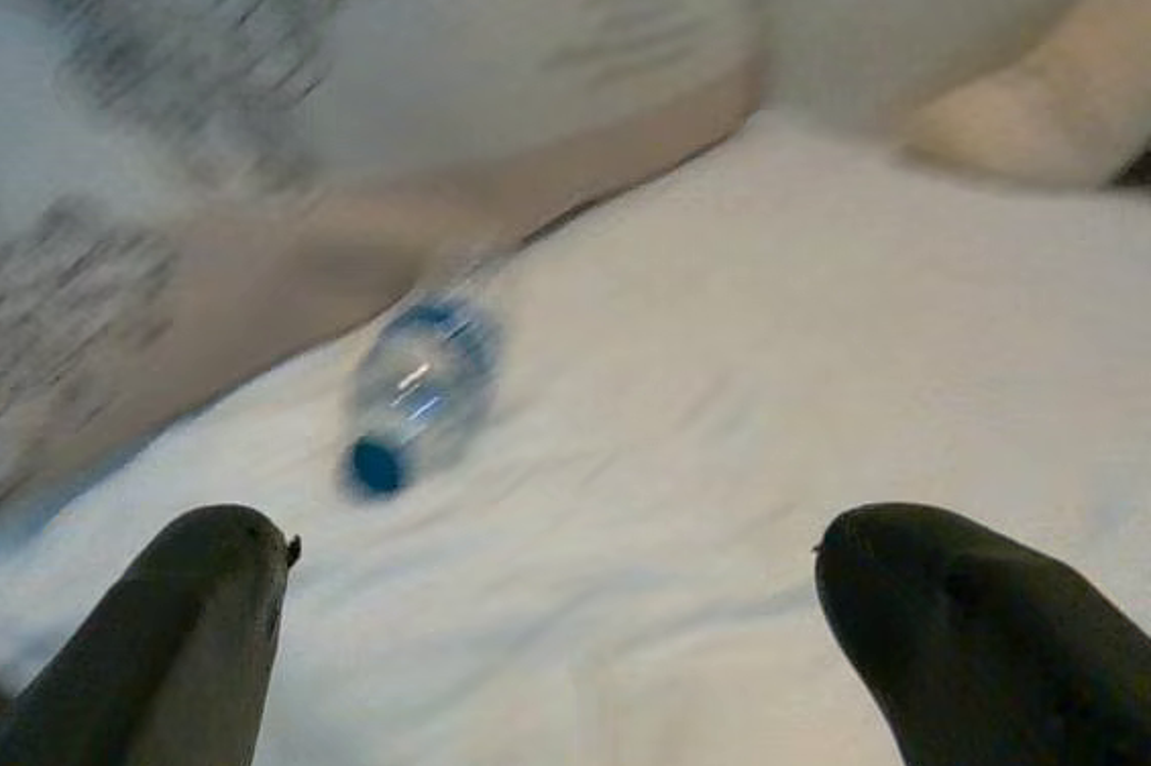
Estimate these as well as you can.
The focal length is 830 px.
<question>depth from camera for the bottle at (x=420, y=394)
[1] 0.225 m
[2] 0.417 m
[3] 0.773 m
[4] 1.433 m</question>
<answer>[2] 0.417 m</answer>
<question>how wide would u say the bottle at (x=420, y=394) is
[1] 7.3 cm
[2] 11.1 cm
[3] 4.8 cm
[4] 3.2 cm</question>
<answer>[1] 7.3 cm</answer>
